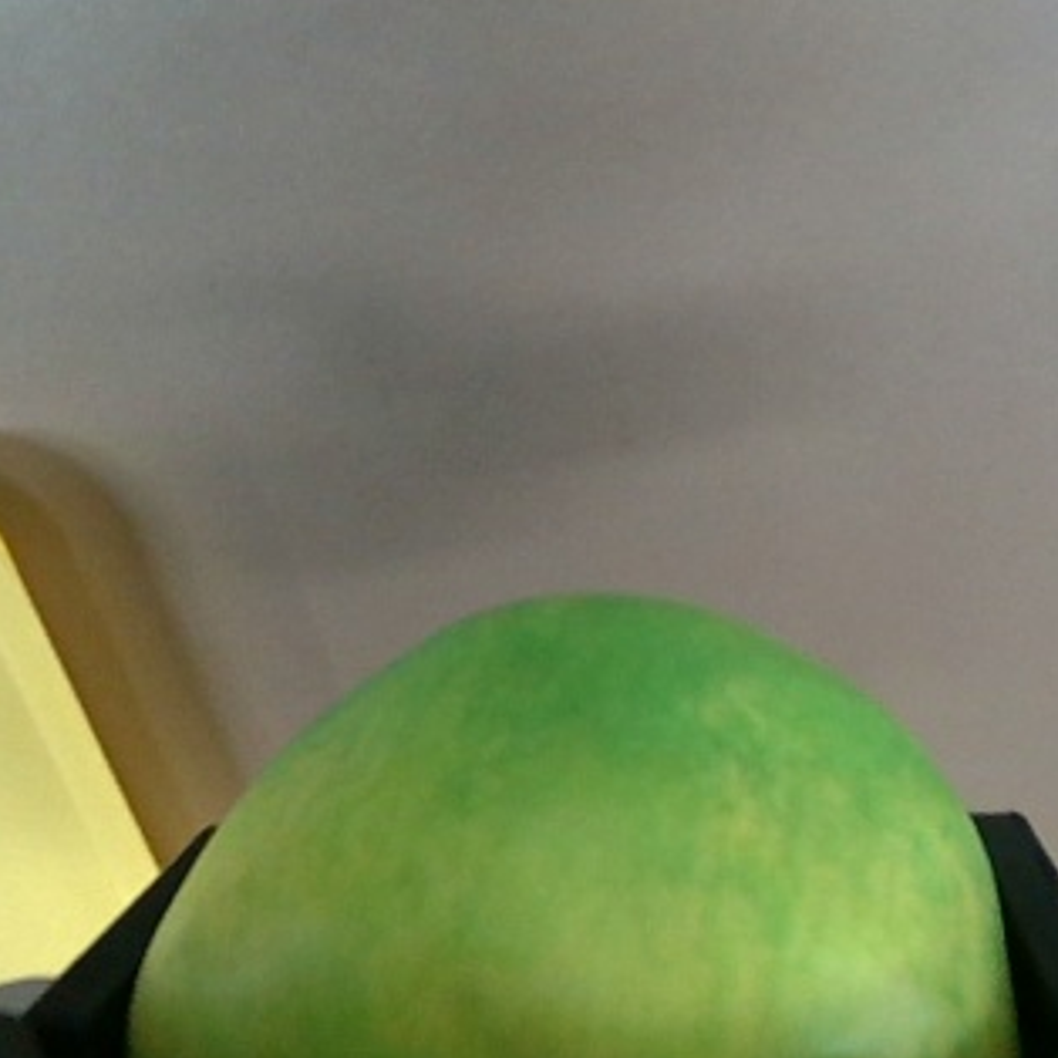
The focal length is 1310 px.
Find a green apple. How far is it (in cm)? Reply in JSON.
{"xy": [608, 891], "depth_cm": 10.1}
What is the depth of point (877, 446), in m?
0.33
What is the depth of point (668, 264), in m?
0.31
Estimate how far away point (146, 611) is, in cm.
37.0
